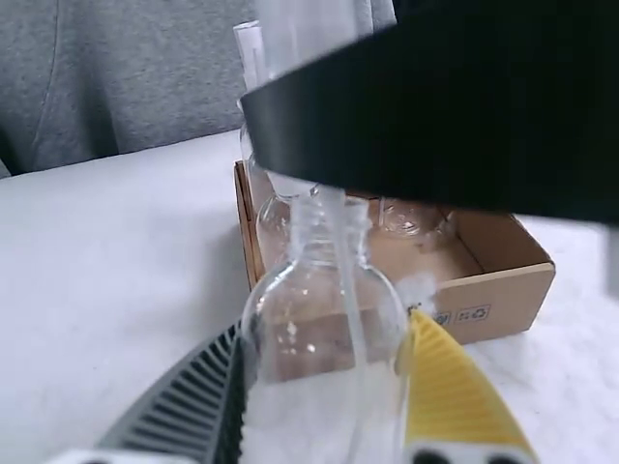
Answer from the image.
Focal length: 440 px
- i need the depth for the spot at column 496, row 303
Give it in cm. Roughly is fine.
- Its depth is about 23 cm.
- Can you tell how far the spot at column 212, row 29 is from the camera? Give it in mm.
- It's 416 mm away.
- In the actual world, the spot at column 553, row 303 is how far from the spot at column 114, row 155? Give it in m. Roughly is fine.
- Around 0.44 m.
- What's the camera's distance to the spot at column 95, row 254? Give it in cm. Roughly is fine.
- The camera is 32 cm from the spot at column 95, row 254.
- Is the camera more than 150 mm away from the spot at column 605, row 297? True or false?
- True
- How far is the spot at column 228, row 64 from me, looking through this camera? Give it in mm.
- Somewhere near 439 mm.
